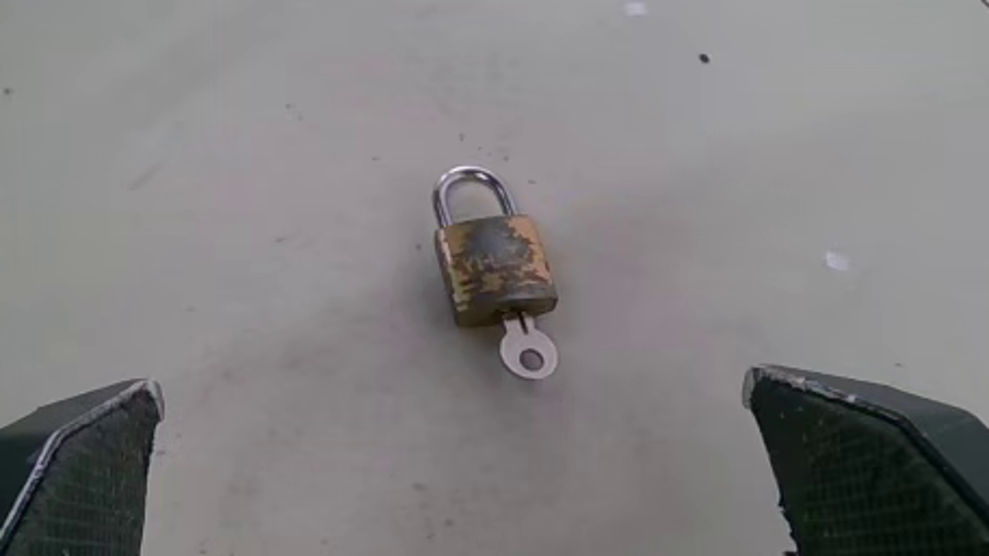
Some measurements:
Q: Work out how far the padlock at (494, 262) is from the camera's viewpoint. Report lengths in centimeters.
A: 19.6
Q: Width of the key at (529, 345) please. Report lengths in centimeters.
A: 1.2
